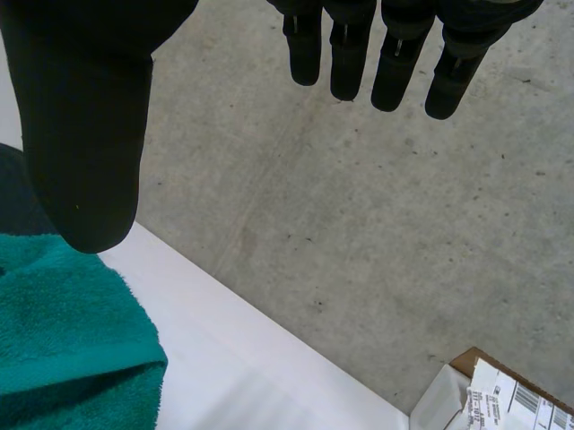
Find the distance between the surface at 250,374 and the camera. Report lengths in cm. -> The camera is 47.1 cm from the surface at 250,374.
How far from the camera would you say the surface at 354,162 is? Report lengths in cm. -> It's about 62.9 cm away.
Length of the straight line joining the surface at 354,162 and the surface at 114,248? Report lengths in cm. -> Estimated: 44.3 cm.
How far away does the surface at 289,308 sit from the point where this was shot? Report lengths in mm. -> It's about 659 mm away.
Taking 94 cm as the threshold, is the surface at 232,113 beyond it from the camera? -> no
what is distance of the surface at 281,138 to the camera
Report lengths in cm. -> I'd estimate 67.4 cm.
